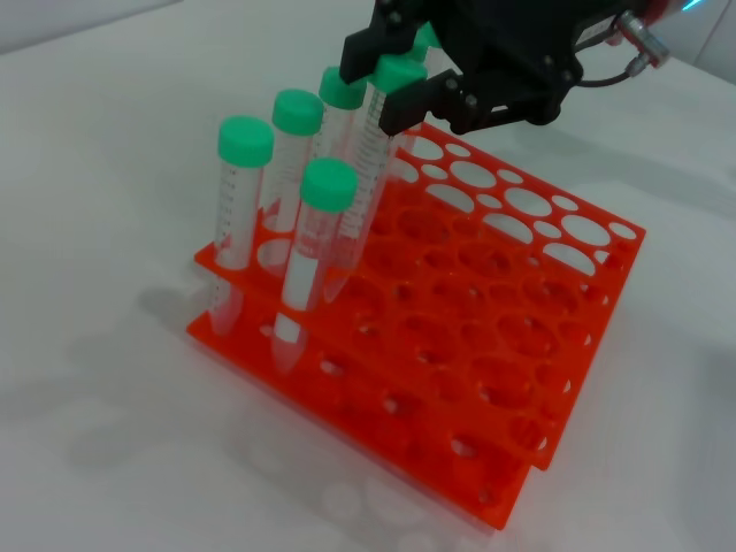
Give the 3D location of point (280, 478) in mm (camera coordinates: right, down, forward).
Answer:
(-34, 84, 294)

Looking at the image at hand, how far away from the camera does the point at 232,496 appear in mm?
283

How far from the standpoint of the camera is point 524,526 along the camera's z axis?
30.8 cm

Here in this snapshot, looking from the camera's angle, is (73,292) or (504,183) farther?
(504,183)

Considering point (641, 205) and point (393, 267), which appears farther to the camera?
point (641, 205)

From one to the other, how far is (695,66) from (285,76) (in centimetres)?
56.1

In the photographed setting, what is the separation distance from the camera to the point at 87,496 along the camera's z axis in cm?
26.8

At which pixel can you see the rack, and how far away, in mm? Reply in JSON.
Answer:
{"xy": [552, 345], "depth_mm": 330}

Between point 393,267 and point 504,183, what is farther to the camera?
point 504,183

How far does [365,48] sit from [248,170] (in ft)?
0.230

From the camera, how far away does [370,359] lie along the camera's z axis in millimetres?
281

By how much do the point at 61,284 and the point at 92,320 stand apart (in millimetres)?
27

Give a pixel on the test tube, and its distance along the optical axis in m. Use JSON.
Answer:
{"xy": [370, 150], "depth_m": 0.303}

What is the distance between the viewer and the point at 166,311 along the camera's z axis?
1.134 feet

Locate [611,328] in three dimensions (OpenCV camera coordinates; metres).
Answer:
(0.151, 0.030, 0.427)

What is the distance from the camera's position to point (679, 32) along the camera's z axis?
0.847 metres

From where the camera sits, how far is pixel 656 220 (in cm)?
53.8

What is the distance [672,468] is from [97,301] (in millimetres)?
295

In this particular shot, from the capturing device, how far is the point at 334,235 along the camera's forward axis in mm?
273
